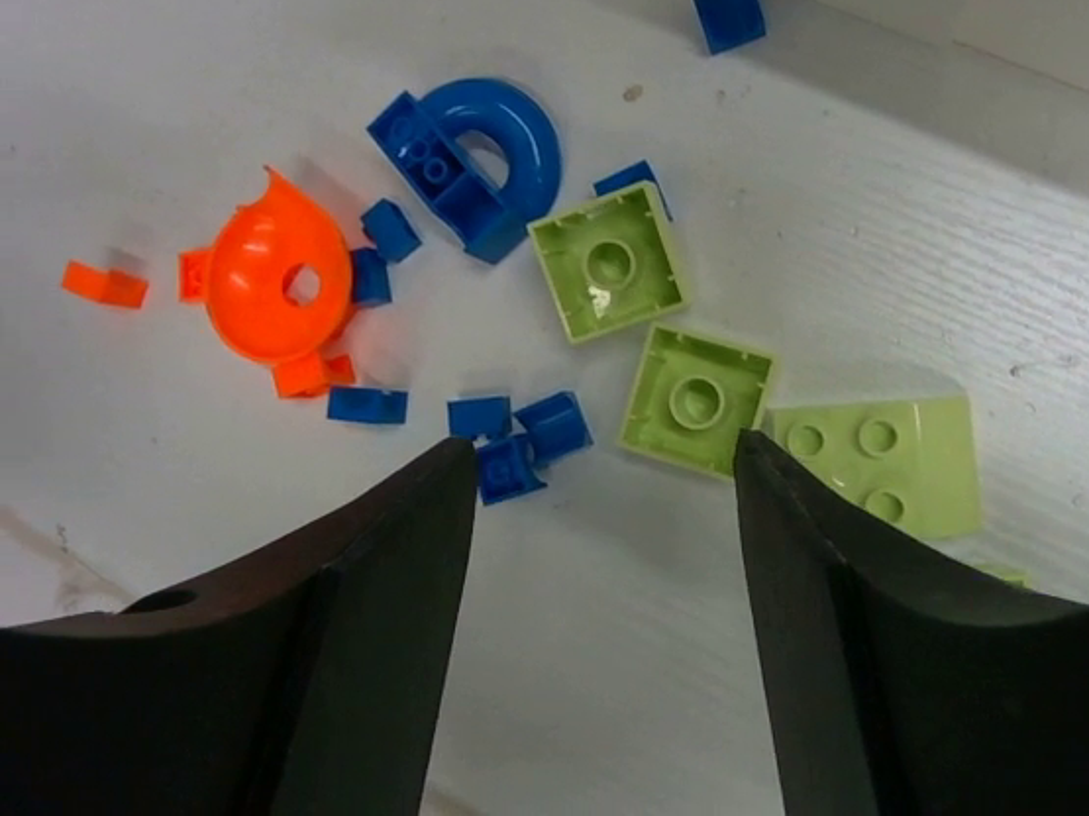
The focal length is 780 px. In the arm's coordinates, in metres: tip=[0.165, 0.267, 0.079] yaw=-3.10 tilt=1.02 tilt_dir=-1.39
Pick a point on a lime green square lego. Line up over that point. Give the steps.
Lime green square lego: at (699, 389)
Spot straight below the gripper: (648, 451)
Offset right in the picture ≈ 0.013 m
Offset up in the picture ≈ 0.014 m
Picture right, in the arm's axes = (cos(yaw), sin(yaw)) = (cos(-3.10), sin(-3.10)) = (-0.999, -0.042)
Picture up, in the arm's axes = (-sin(yaw), cos(yaw)) = (0.042, -0.999)
Move = offset right * picture right + offset up * picture up = 0.013 * (-0.999, -0.042) + 0.014 * (0.042, -0.999) = (-0.012, -0.015) m
Target = tip + move = (0.165, 0.267) + (-0.012, -0.015) = (0.153, 0.252) m
Distance to move = sqrt((-0.012)^2 + (-0.015)^2) = 0.019 m
Lined up already (within 0.02 m)? 0.019 < 0.02, so yes
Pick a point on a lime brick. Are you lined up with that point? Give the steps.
Lime brick: at (899, 458)
Spot straight below the gripper: (648, 451)
Offset right in the picture ≈ 0.057 m
Offset up in the picture ≈ -0.002 m
Picture right, in the arm's axes = (cos(yaw), sin(yaw)) = (cos(-3.10), sin(-3.10)) = (-0.999, -0.042)
Picture up, in the arm's axes = (-sin(yaw), cos(yaw)) = (0.042, -0.999)
Move = offset right * picture right + offset up * picture up = 0.057 * (-0.999, -0.042) + (-0.002) * (0.042, -0.999) = (-0.057, 0.000) m
Target = tip + move = (0.165, 0.267) + (-0.057, 0.000) = (0.108, 0.267) m
Distance to move = sqrt((-0.057)^2 + 0.000^2) = 0.057 m
Lined up (within 0.02 m)? 0.057 >= 0.02, so no
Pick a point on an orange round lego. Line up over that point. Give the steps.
Orange round lego: at (277, 271)
Spot straight below the gripper: (648, 451)
Offset right in the picture ≈ -0.112 m
Offset up in the picture ≈ 0.053 m
Picture right, in the arm's axes = (cos(yaw), sin(yaw)) = (cos(-3.10), sin(-3.10)) = (-0.999, -0.042)
Picture up, in the arm's axes = (-sin(yaw), cos(yaw)) = (0.042, -0.999)
Move = offset right * picture right + offset up * picture up = -0.112 * (-0.999, -0.042) + 0.053 * (0.042, -0.999) = (0.114, -0.048) m
Target = tip + move = (0.165, 0.267) + (0.114, -0.048) = (0.279, 0.219) m
Distance to move = sqrt(0.114^2 + (-0.048)^2) = 0.124 m
Lined up already (within 0.02 m)? 0.124 >= 0.02, so no
